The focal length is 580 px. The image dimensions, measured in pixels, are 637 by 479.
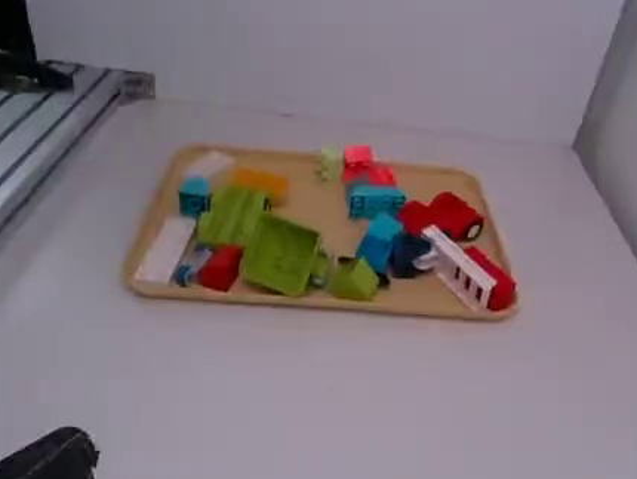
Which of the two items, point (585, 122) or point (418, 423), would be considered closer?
point (418, 423)

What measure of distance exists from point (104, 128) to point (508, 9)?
1.821 feet

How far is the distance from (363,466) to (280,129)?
20.52 inches

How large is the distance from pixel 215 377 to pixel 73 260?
0.657 feet

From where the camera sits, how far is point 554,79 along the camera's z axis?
806 millimetres

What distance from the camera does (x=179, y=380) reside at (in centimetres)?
46.9

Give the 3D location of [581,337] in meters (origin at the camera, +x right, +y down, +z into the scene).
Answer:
(0.254, 0.095, 0.539)

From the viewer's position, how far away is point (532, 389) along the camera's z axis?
0.485 metres

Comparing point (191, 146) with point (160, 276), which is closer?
point (160, 276)

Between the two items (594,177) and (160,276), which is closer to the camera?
(160,276)

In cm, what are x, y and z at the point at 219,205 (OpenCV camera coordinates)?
(-10.1, -3.5, 61.9)

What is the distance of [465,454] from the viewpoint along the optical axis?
0.431 metres

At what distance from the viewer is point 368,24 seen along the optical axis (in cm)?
78.2

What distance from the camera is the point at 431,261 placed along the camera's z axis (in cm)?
57.8

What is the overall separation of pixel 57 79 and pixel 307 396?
55.8 centimetres

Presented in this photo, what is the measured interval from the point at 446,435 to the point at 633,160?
19.26 inches

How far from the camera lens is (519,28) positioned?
0.770 m

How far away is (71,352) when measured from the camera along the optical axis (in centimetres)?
48.3

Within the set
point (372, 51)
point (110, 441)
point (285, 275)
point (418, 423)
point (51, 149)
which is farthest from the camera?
point (372, 51)

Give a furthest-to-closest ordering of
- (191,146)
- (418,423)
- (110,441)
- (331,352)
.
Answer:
1. (191,146)
2. (331,352)
3. (418,423)
4. (110,441)

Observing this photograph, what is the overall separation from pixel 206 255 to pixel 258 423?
0.186m

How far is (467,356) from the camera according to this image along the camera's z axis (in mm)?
509

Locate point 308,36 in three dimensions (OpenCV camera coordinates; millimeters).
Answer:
(-12, -277, 798)
